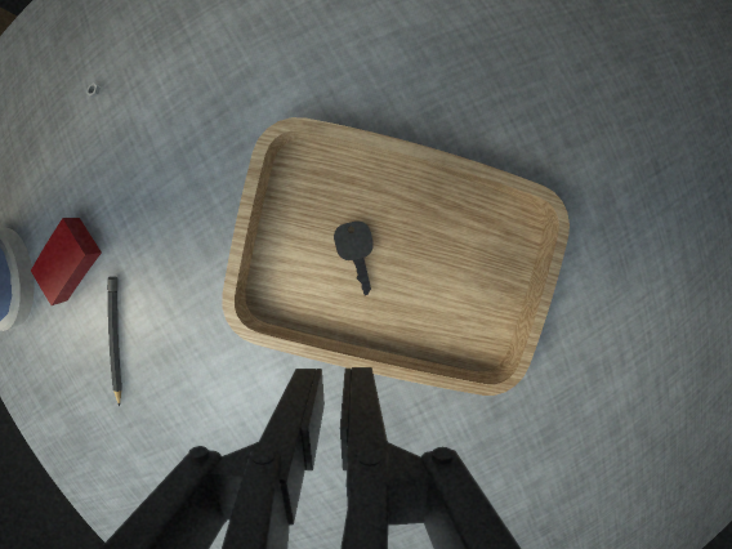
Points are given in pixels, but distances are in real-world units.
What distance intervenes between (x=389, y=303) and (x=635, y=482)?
1.042 ft

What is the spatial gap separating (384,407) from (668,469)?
1.077 ft

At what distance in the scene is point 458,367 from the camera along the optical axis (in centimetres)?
22.4

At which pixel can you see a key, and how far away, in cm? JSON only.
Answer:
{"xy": [356, 249], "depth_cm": 21.0}

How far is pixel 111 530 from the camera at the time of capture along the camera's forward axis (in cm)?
25.0

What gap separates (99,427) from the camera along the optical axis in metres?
0.23

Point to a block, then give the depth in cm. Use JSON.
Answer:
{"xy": [65, 260], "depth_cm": 19.4}

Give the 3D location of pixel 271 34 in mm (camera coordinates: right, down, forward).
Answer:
(-60, -157, 196)

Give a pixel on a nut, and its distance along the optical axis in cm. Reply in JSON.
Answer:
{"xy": [90, 90], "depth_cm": 19.4}

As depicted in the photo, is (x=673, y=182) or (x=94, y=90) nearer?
(x=94, y=90)

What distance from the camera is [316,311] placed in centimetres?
21.8

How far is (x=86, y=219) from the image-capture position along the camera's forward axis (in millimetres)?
209

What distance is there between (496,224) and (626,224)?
0.359ft

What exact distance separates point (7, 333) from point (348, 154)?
34.7 centimetres

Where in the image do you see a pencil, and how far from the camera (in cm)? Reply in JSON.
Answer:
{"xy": [114, 337], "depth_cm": 21.4}

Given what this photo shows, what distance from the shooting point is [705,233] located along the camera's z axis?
0.22 metres

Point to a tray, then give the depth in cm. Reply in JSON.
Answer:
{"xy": [424, 263], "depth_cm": 21.5}

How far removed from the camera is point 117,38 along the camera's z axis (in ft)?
0.63

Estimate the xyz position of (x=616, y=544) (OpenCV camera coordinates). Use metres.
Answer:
(0.290, 0.303, 0.264)

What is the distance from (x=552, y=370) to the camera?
0.23 meters
